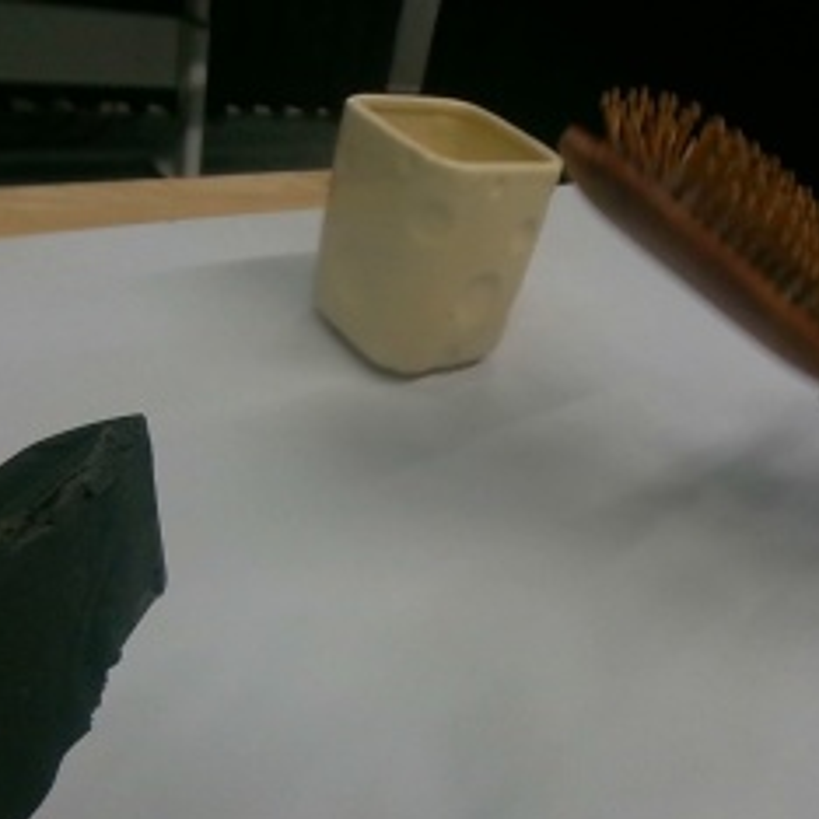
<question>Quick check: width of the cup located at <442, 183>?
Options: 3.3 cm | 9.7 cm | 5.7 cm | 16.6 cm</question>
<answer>9.7 cm</answer>
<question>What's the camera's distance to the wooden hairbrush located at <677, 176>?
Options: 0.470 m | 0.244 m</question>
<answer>0.244 m</answer>
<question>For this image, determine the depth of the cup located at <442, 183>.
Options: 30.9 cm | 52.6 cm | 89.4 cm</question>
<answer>30.9 cm</answer>
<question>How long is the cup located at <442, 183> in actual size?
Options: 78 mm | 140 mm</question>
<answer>140 mm</answer>
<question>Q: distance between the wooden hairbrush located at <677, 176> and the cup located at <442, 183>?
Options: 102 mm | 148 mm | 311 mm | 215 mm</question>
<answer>102 mm</answer>
